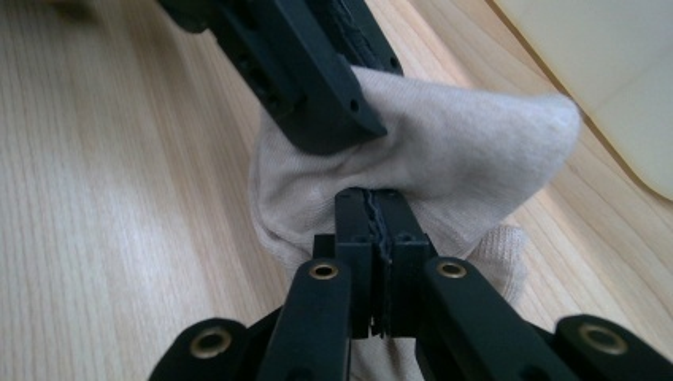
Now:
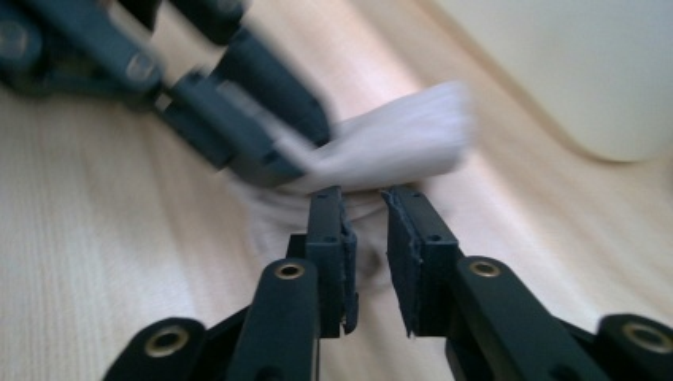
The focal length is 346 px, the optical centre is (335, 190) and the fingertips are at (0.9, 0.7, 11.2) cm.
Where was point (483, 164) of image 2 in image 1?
[546, 195]
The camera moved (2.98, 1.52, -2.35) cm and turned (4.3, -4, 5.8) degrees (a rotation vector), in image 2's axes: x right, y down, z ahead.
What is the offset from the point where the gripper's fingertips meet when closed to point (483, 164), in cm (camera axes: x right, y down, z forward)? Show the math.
Same point in image 1: (546, 195)
Lens distortion: small
Corrected for the turn = (546, 195) rotated by (-4.3, 4, -5.8) degrees = (582, 198)
Shift in x = 582 - 483 = 99 px
Pixels from centre = 582 - 335 = 247 px
Depth = (focal length × move right - pixels from centre × move ahead) / shift = (346 × 2.98 - 247 × (-2.35)) / 99 = (1031.08 - (-580.45)) / 99 = 1611.53 / 99 = 16.3 cm
Right of the camera = (x - centre x) × depth / focal length = (483 - 335) × 16.3 / 346 = 7.0 cm
Down from the camera = (y - centre y) × depth / focal length = (164 - 190) × 16.3 / 346 = -1.2 cm
From the fingertips = (right, down, depth) - fingertips = (7.0, -1.2, 16.3) - (0.9, 0.7, 11.2) = (6.1, -1.9, 5.1) cm
Would the fingertips close on that exact spot? no
